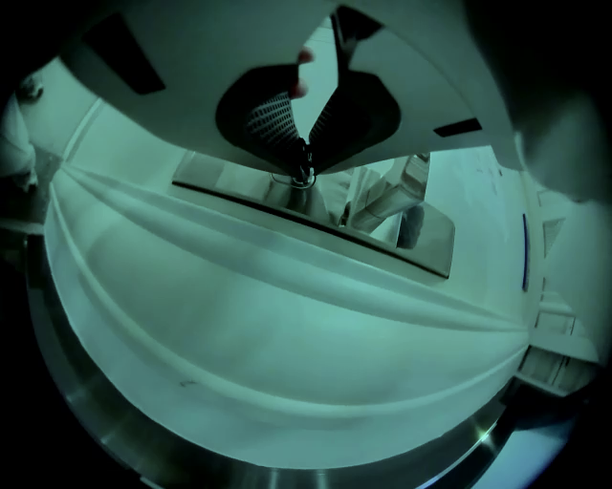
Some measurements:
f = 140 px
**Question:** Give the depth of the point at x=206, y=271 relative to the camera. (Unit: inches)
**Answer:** 3.1

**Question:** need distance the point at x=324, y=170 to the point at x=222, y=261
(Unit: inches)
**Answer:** 3.7

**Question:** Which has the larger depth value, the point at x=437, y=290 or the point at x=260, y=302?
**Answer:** point at x=437, y=290

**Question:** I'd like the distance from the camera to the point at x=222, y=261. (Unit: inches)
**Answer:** 3.3

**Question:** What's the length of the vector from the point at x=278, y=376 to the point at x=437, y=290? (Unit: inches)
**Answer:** 5.7

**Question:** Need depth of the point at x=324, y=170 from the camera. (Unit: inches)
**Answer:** 3.8

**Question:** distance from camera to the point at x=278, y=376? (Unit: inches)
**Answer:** 2.7

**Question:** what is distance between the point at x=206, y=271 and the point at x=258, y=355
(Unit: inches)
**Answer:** 2.4

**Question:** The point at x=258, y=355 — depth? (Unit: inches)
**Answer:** 2.8

